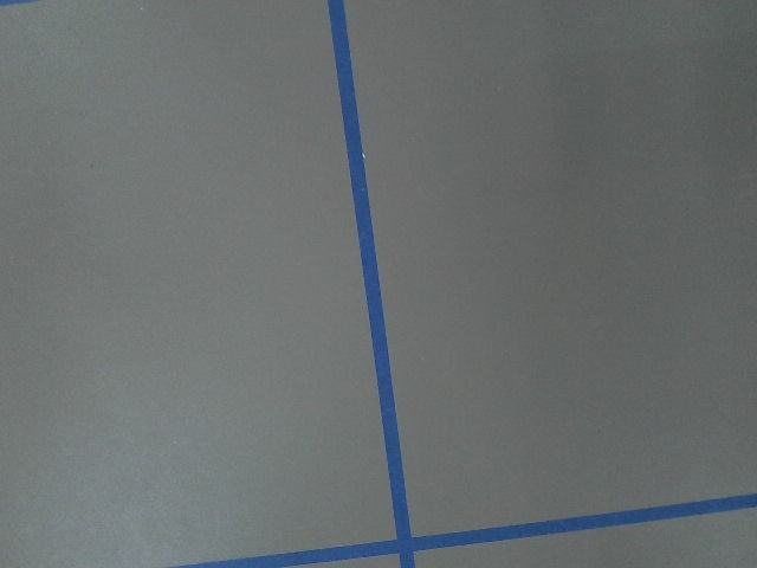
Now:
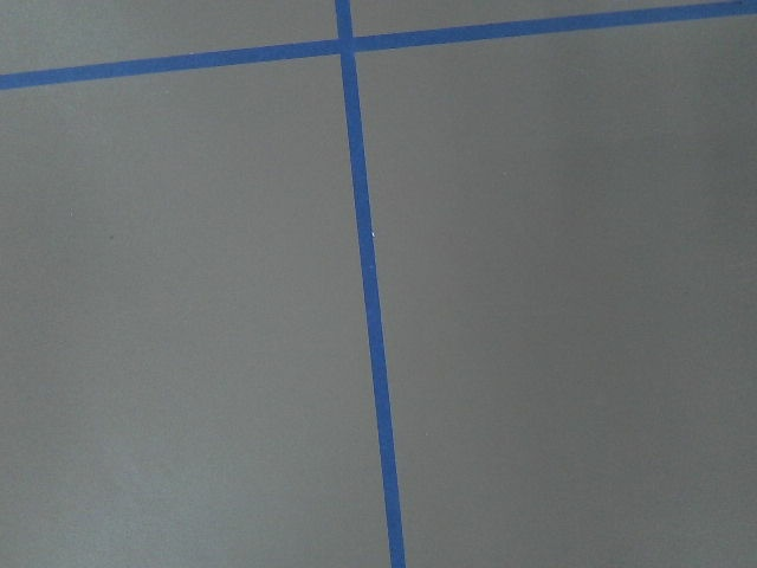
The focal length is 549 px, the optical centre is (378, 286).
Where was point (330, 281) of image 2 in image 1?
[320, 205]
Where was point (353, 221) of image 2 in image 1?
[342, 142]
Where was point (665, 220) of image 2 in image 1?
[666, 133]
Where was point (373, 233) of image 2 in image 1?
[363, 154]
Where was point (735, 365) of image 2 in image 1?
[736, 281]
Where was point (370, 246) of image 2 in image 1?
[361, 168]
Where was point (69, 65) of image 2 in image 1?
out of view
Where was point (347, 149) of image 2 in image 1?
[333, 65]
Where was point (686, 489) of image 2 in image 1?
[685, 407]
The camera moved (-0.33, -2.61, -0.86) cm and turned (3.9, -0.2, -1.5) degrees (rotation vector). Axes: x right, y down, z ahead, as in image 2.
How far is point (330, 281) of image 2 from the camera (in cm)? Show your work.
Match in image 1: (320, 205)
Lens distortion: small
Corrected for the turn = (320, 205) rotated by (-3.9, 0.2, 1.5) degrees = (324, 241)
Parallax in y = 241 - 281 = -40 px
Pixels from centre = 241 - 286 = -45 px
Depth = (focal length · move down - pixels from centre · move ahead) / parallax = (549 · (-2.61) - (-45) · (-0.86)) / (-40) = (-1432.89 - 38.7) / (-40) = -1471.59 / (-40) = 36.8 cm
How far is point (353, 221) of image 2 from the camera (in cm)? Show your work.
Match in image 1: (342, 142)
Lens distortion: small
Corrected for the turn = (342, 142) rotated by (-3.9, 0.2, 1.5) degrees = (348, 180)
Parallax in y = 180 - 221 = -41 px
Pixels from centre = 180 - 286 = -106 px
Depth = (focal length · move down - pixels from centre · move ahead) / parallax = (549 · (-2.61) - (-106) · (-0.86)) / (-41) = (-1432.89 - 91.16) / (-41) = -1524.05 / (-41) = 37.2 cm
